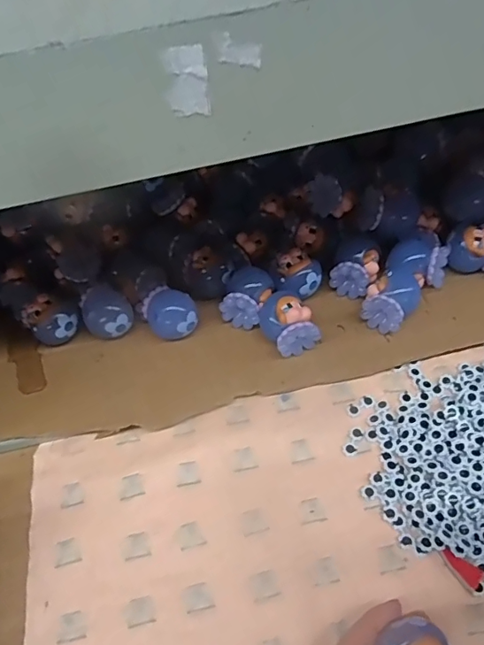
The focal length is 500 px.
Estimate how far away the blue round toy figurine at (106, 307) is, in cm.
44.0
